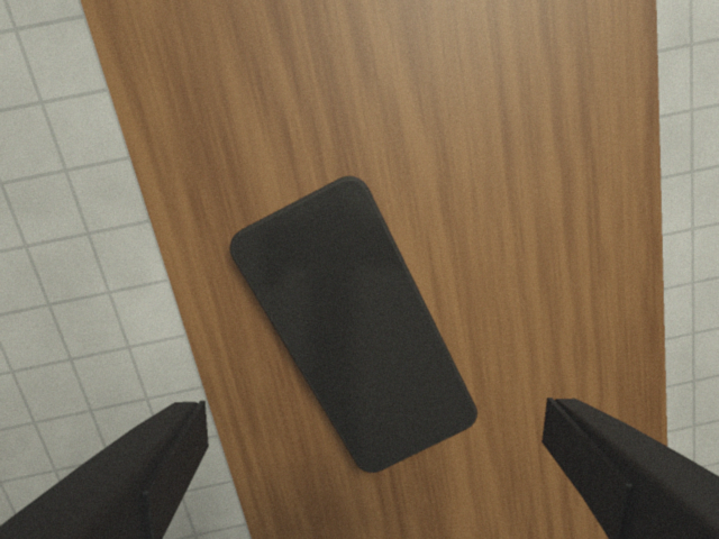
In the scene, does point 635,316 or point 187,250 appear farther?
point 635,316

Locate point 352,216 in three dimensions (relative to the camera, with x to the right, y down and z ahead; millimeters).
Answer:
(-3, -25, 197)

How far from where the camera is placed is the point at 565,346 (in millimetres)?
229

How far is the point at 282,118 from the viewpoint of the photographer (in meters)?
0.193

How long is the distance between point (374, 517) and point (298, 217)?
0.180 metres

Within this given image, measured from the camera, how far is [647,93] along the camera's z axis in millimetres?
201

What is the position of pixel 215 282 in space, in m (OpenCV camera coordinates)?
(-0.071, 0.006, 0.208)

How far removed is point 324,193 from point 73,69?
0.121 m

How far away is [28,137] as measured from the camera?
0.618 feet

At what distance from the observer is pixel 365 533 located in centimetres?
24.8

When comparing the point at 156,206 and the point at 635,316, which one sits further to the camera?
the point at 635,316

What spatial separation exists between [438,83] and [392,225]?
0.068 m

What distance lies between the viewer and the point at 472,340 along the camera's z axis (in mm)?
224

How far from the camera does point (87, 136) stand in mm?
190

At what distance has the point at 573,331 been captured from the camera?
0.227 m

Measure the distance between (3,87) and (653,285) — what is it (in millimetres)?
326
